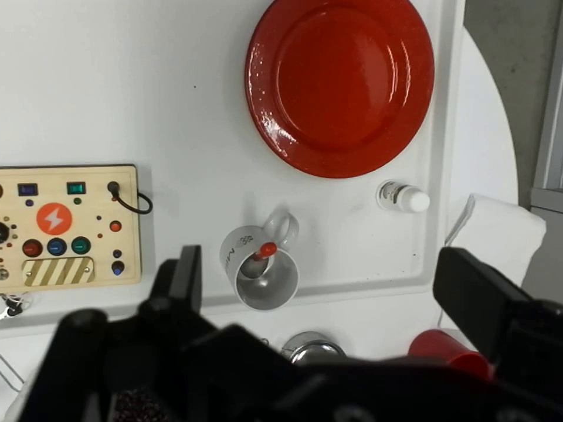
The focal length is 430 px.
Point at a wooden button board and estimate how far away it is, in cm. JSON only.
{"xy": [50, 228], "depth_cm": 50.6}
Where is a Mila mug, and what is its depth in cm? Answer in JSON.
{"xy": [237, 251], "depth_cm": 52.2}
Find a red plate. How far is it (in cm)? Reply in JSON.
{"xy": [338, 77], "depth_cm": 56.0}
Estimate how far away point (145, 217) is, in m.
0.553
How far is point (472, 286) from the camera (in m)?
0.139
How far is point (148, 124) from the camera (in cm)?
53.2
